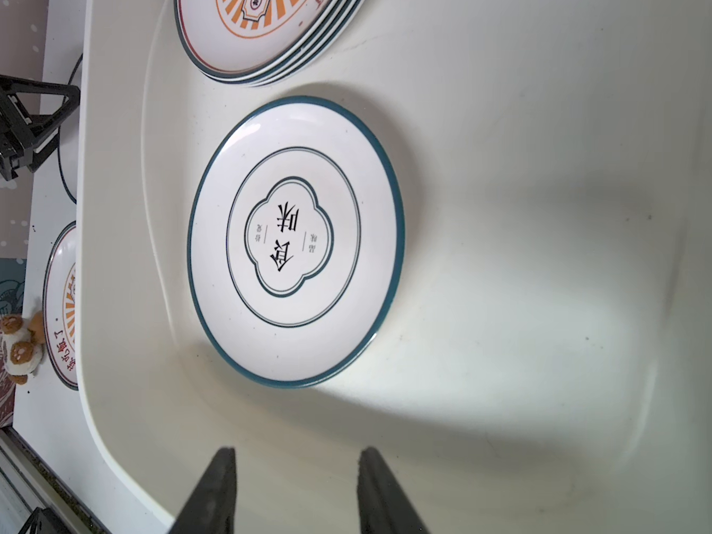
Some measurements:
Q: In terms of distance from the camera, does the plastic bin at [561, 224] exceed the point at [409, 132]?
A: no
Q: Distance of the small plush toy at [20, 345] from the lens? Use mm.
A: The small plush toy at [20, 345] sits about 397mm away.
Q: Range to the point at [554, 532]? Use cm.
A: Its depth is about 16.5cm.
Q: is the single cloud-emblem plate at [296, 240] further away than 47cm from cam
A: no
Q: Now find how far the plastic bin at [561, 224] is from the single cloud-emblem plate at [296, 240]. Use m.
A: Around 0.144m, point to point.
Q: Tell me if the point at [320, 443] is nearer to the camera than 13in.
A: yes
